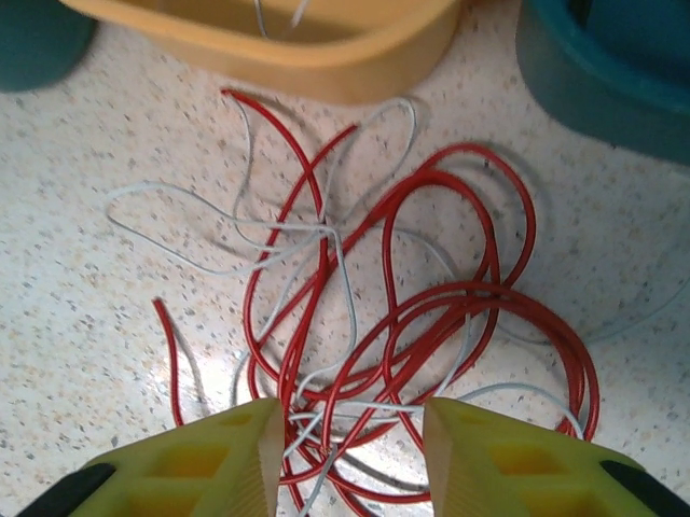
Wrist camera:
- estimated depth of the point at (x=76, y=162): 0.204 metres
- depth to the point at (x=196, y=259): 0.191 metres
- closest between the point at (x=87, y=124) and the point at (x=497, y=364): the point at (x=497, y=364)
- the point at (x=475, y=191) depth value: 0.170 metres
